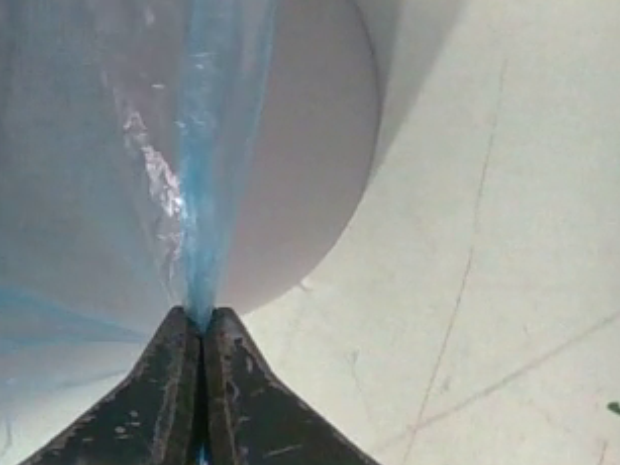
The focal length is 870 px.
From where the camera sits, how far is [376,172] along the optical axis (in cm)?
36.7

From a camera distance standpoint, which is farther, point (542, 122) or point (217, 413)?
point (542, 122)

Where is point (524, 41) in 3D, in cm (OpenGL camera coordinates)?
(8.0, 7.3, -34.3)

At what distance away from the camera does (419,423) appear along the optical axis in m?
0.365

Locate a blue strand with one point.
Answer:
(219, 96)

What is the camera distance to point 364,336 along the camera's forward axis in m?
0.372

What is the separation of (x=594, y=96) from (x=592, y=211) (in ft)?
0.140

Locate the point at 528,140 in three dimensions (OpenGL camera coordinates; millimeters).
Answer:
(82, 35, -345)

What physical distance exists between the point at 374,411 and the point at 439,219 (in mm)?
85

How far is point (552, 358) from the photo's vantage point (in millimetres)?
346

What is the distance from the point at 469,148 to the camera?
353 millimetres

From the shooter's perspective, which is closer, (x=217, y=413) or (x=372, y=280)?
(x=217, y=413)

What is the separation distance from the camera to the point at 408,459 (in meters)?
0.367

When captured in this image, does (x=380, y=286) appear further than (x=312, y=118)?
Yes

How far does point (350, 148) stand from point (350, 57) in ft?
0.119

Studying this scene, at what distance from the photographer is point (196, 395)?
0.105 m

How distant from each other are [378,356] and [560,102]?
124 mm

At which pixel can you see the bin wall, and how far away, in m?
[312,138], 0.330 m

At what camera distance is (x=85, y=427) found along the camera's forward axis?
0.089 m
